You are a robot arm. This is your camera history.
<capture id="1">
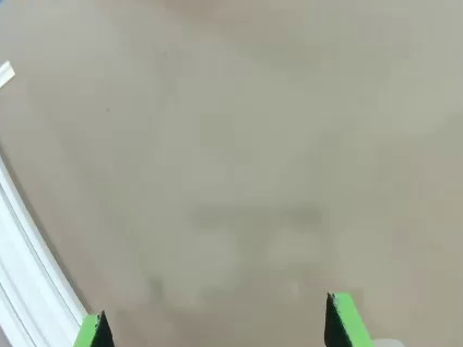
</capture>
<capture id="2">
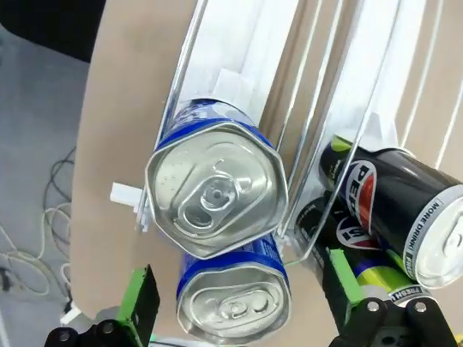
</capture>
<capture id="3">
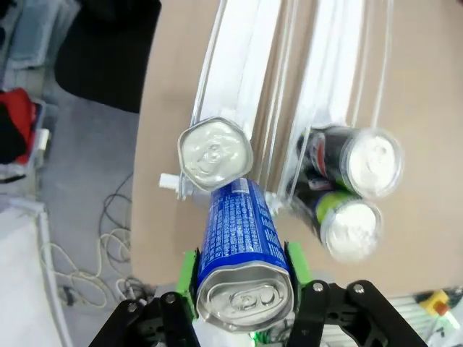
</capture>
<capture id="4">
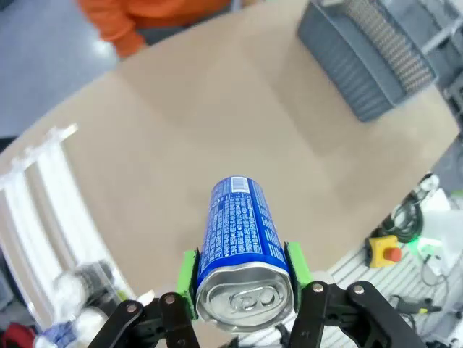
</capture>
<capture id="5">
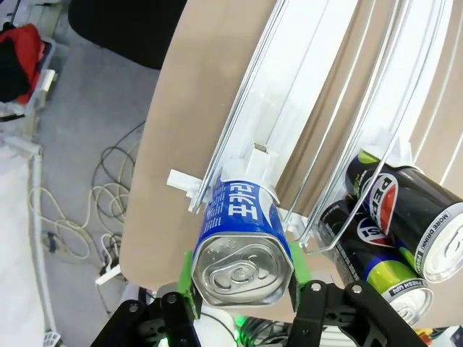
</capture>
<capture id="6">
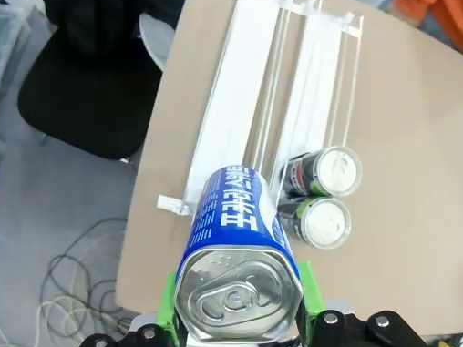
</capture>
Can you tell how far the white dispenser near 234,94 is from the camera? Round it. Approximately 19 inches.
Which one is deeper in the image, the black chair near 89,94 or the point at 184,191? It would be the black chair near 89,94.
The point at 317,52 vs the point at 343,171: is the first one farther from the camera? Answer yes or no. Yes.
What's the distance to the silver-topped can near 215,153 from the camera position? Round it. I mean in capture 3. 7 inches.
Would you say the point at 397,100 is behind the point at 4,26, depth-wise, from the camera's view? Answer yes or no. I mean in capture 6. No.
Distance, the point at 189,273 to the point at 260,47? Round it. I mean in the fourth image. About 21 inches.
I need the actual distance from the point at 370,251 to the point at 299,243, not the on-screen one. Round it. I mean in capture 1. Roughly 2 inches.
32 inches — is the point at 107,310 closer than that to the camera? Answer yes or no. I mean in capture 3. No.
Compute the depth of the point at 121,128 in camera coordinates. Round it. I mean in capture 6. It's 37 inches away.
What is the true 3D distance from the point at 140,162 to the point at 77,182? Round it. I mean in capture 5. Somewhere around 48 inches.
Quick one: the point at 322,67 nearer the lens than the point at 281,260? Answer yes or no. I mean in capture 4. No.
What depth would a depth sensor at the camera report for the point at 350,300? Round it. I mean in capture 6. Maybe 19 inches.
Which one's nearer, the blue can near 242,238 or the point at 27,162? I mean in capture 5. The closer one is the blue can near 242,238.
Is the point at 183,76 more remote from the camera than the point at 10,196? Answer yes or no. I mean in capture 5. No.
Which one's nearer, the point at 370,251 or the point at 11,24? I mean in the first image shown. That would be the point at 370,251.
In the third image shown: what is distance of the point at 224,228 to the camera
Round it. I'd estimate 6 inches.
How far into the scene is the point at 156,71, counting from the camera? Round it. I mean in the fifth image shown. Around 41 inches.
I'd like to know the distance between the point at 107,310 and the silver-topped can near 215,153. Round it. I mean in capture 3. 64 inches or so.
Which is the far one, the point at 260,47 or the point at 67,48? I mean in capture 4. The point at 67,48 is the more distant one.
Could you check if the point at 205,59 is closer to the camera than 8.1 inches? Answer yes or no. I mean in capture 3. No.
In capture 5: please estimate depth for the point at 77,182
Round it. That's 48 inches.
